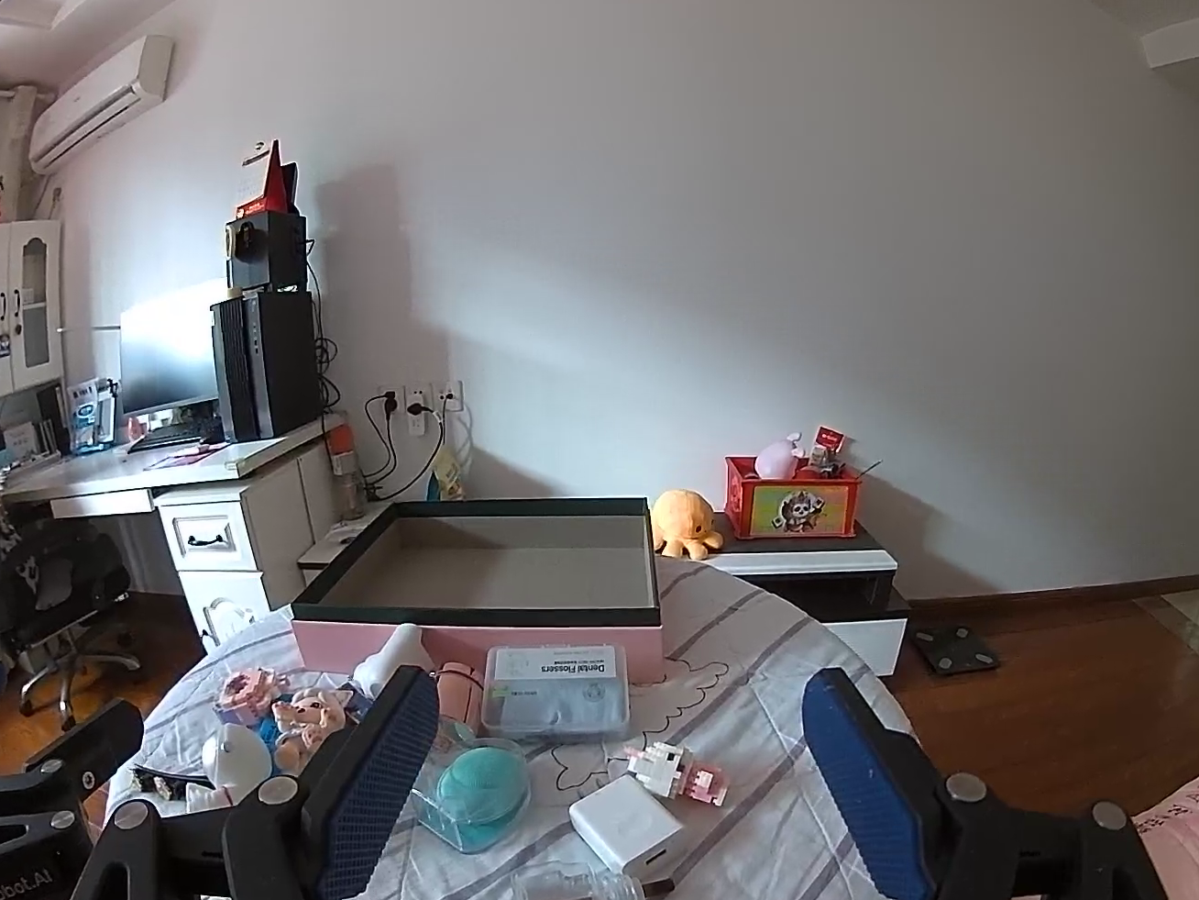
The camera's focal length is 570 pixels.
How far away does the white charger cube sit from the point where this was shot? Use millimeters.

252 millimeters.

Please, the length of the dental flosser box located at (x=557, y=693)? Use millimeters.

87 millimeters.

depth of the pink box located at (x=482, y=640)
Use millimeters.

376 millimeters.

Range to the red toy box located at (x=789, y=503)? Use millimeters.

1376 millimeters.

